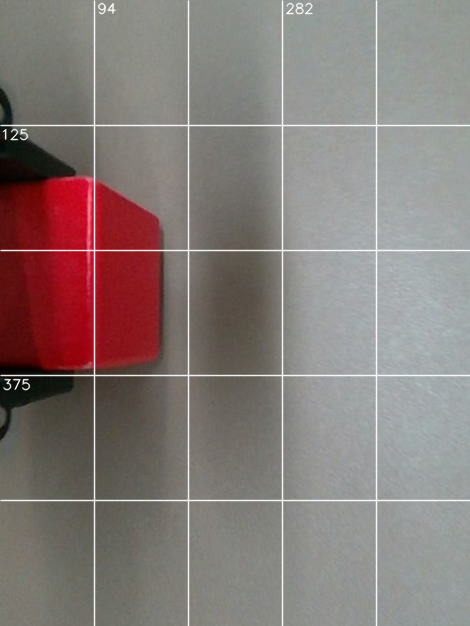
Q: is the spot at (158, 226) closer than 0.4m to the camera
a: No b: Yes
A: b
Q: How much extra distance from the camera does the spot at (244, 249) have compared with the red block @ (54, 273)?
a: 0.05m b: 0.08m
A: a
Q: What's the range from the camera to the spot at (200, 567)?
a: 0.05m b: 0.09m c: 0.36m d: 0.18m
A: d
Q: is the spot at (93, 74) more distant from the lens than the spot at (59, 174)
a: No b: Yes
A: b
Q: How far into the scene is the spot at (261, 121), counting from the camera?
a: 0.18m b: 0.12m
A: a
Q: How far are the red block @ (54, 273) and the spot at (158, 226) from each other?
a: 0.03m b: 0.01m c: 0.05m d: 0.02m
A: c
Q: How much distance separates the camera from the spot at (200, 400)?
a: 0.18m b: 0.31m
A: a
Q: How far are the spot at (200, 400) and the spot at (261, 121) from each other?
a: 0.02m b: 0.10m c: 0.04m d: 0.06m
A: b
